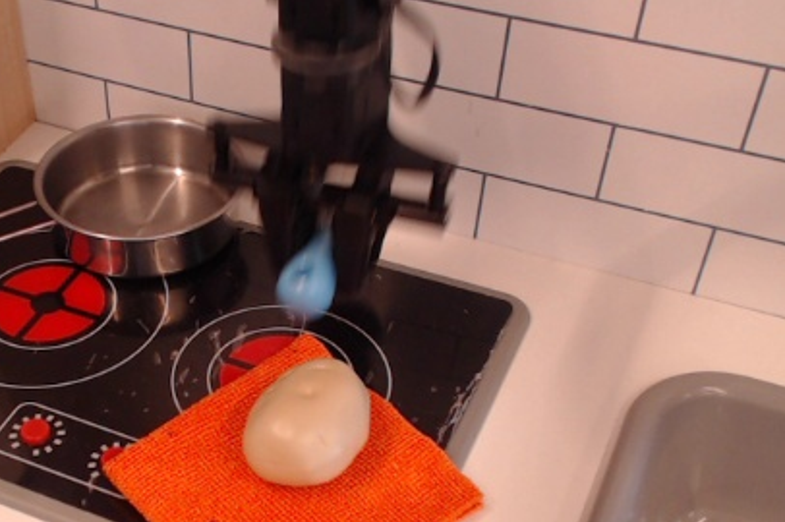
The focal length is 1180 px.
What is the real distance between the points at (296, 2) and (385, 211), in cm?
9.2
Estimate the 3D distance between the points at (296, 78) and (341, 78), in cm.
1.8
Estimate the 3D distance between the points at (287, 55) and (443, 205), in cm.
8.7
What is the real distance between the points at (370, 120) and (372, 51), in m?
0.042
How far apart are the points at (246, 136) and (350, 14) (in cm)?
7.4
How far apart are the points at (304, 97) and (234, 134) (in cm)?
4.0
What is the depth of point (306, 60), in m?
0.417
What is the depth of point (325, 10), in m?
0.410
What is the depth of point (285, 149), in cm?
45.8
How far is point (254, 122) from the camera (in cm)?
47.3
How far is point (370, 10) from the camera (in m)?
0.416
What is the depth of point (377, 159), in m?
0.450
